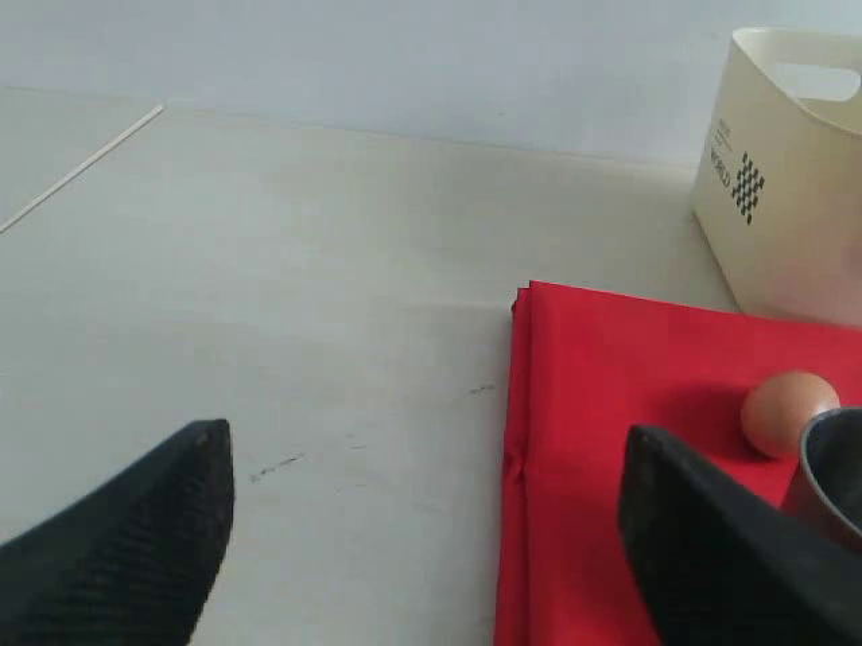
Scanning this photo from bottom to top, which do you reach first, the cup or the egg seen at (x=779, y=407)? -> The cup.
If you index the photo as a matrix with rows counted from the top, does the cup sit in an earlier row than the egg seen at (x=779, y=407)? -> No.
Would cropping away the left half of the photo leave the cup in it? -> Yes.
